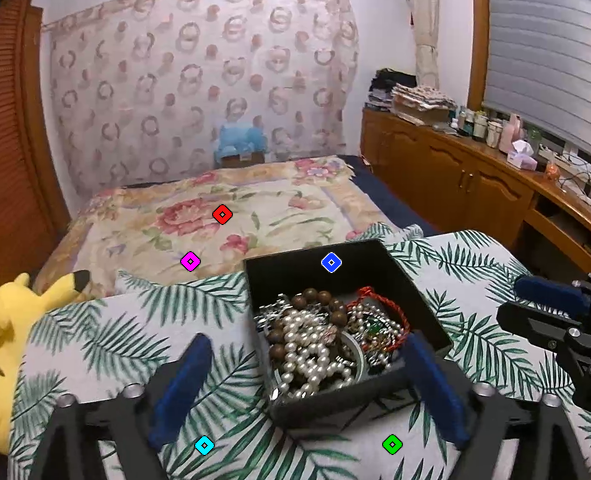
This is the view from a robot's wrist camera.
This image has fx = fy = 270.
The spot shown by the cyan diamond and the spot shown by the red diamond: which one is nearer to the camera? Looks like the spot shown by the cyan diamond.
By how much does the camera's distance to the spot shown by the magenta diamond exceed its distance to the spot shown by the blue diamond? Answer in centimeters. The gap is 50.9 centimeters.
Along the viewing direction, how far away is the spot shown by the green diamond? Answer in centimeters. The depth is 14.2 centimeters.
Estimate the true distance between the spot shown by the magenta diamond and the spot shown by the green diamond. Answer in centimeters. Best guess: 72.2 centimeters.
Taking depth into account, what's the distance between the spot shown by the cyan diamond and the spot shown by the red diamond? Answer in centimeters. Close to 90.1 centimeters.
